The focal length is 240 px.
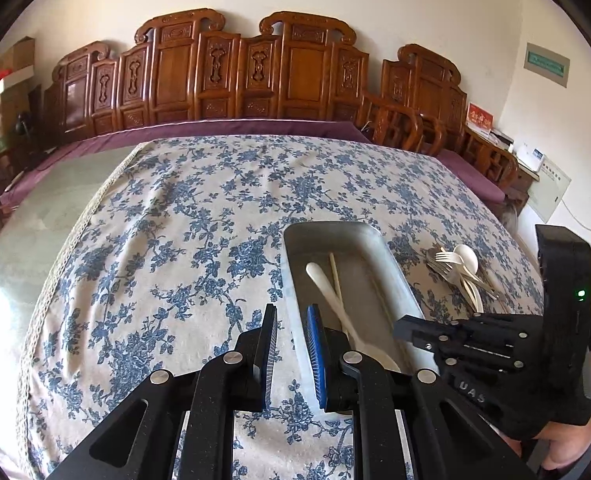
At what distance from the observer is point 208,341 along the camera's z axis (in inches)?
8.53

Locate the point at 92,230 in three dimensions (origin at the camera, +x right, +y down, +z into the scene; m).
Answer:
(-0.340, -0.020, 0.299)

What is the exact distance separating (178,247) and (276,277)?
143 millimetres

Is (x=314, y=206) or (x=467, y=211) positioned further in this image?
(x=467, y=211)

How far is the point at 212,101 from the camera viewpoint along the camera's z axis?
1069 mm

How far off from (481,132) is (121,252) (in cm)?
211.2

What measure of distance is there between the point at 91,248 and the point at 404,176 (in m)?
0.682

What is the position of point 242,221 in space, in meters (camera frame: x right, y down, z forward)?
(-0.079, -0.028, 0.354)

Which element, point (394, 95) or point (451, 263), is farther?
point (394, 95)

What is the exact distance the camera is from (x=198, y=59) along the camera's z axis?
0.931 m

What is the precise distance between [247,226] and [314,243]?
0.348ft

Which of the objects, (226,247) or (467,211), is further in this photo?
(467,211)

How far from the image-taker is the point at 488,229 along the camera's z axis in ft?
1.501

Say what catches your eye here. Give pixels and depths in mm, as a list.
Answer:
- flowered tablecloth [156, 240]: 306 mm
- tray [370, 260]: 308 mm

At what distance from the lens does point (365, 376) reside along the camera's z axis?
6.8 centimetres

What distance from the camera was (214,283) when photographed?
270mm

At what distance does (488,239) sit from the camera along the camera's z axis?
42.5cm

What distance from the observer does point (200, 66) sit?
3.122ft
